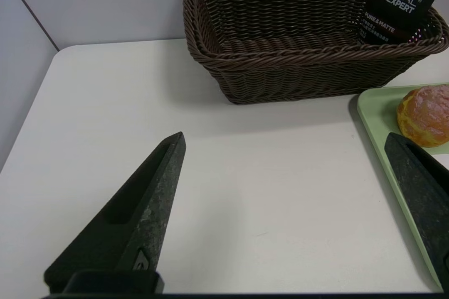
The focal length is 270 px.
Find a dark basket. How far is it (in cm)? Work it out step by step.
Position in the image: (281, 61)
Opposite edges: (189, 51), (441, 51)
Span in pixels = 441 - 189 = 252 px
Physical span ~ 26.7 cm
Depth = focal length * physical span / span in pixels = 270 * 26.7 / 252 = 28.6 cm
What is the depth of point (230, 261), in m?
0.249
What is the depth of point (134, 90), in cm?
37.1
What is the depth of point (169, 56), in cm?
41.4
